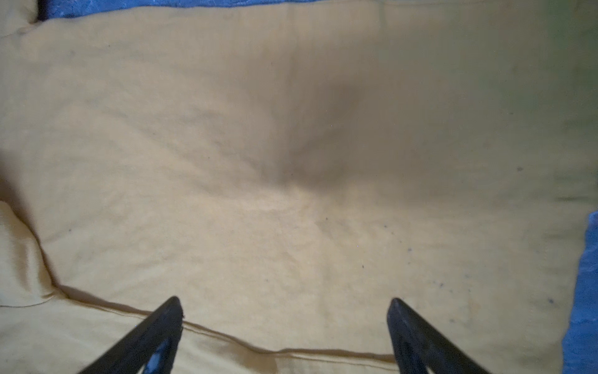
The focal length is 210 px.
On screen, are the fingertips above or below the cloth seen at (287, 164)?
Below

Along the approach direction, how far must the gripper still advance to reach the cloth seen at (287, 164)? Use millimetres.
87

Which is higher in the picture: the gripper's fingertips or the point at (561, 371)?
The gripper's fingertips

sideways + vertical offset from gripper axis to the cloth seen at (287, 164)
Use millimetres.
left 4, up 31

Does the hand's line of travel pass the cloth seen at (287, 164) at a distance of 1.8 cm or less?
No

